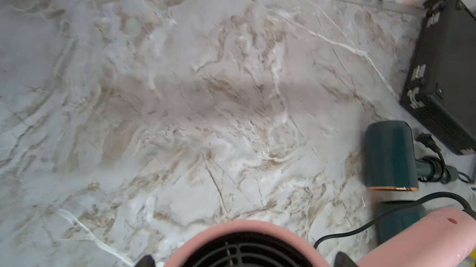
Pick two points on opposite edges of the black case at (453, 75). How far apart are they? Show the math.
Real span ≈ 31.6 cm
Edges: (441, 141), (466, 8)
Span in pixels = √((466 - 441)² + (141 - 8)²) = 135 px
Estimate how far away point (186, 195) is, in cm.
30.9
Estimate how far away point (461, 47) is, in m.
0.495
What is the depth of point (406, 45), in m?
0.527
